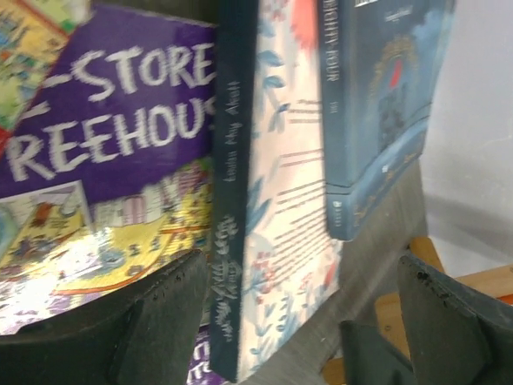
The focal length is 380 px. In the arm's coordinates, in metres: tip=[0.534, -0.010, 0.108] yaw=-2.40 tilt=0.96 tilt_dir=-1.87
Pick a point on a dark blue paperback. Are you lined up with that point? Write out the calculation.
Dark blue paperback: at (382, 35)
Where the gripper would land if lowered vertically: (242, 230)
Offset right in the picture ≈ 0.115 m
Offset up in the picture ≈ 0.079 m
Picture right, in the arm's axes = (cos(yaw), sin(yaw)) = (cos(-2.40), sin(-2.40)) = (-0.737, -0.675)
Picture up, in the arm's axes = (-sin(yaw), cos(yaw)) = (0.675, -0.737)
Move = offset right × picture right + offset up × picture up = 0.115 × (-0.737, -0.675) + 0.079 × (0.675, -0.737) = (-0.031, -0.136) m
Goal = tip + move = (0.534, -0.010) + (-0.031, -0.136) = (0.503, -0.146) m
Length of the move = √((-0.031)² + (-0.136)²) = 0.139 m
Lined up (within 0.02 m)? 0.139 ≥ 0.02, so no
